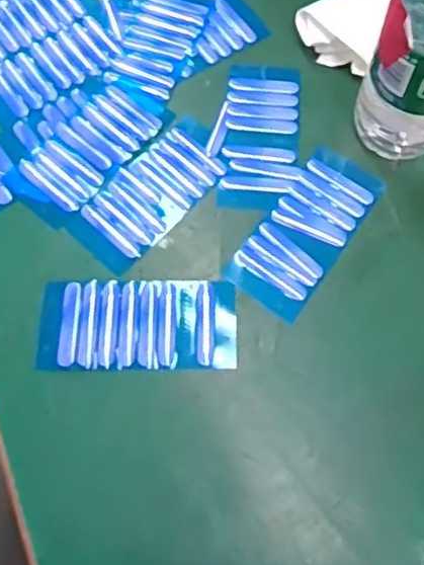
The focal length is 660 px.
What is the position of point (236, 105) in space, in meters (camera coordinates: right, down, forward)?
(0.017, -0.129, 0.473)

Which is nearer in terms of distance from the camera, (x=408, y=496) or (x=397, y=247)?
(x=408, y=496)

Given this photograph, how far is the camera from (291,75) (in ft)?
1.573

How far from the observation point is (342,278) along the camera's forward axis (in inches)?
16.82

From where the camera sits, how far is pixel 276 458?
1.312ft

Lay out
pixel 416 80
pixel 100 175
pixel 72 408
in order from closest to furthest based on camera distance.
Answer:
pixel 416 80, pixel 72 408, pixel 100 175

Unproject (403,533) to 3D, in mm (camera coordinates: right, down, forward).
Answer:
(105, 134, 383)

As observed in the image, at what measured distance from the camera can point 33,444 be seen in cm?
40.3

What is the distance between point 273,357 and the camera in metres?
0.415

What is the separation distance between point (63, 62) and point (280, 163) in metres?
0.183

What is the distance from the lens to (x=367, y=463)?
0.396 metres

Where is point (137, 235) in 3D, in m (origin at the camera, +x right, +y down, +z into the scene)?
(-0.049, -0.032, 0.443)

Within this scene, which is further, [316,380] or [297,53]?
[297,53]

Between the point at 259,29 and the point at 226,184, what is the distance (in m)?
0.141

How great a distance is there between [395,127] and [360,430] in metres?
0.201

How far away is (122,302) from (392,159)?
209 mm

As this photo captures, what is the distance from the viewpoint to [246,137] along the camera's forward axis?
1.530 feet

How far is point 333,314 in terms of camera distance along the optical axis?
42.0 centimetres

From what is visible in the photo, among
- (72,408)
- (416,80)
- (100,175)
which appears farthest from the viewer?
(100,175)

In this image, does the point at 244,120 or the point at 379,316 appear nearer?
the point at 379,316

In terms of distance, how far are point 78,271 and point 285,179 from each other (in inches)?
5.93

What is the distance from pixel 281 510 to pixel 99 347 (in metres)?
0.140

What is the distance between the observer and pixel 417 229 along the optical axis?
436 mm
